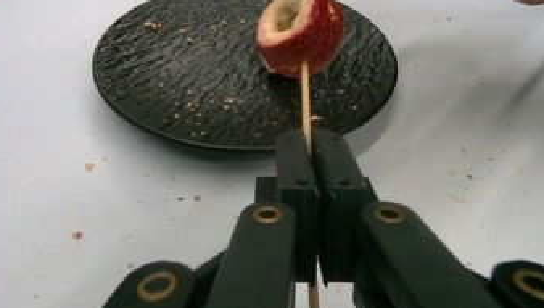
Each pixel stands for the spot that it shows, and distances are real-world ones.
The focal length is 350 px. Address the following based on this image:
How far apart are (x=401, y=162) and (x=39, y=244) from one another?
196 millimetres

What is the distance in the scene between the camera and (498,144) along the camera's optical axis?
8.81 inches

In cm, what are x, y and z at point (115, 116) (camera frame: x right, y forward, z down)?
(-10.1, 22.3, -2.4)

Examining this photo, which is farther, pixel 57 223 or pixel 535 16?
pixel 535 16

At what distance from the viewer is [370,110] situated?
0.678ft

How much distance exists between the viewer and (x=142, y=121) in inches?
7.44

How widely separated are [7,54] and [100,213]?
0.180 meters

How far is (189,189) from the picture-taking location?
7.43 inches

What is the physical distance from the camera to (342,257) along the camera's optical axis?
0.078 meters

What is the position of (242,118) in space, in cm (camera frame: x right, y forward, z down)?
(-1.8, 20.9, -2.1)

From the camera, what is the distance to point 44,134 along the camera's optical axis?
21.0 centimetres

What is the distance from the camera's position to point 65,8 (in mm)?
314

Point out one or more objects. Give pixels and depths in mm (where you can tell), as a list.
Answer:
- hollowed red strawberry [298, 29]: 106 mm
- thin wooden skewer [304, 100]

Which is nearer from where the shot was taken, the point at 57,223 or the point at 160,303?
the point at 160,303

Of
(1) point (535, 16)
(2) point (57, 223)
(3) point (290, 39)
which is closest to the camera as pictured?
(3) point (290, 39)

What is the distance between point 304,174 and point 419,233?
29mm

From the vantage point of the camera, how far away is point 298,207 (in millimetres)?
79

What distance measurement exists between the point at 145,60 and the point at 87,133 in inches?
2.57
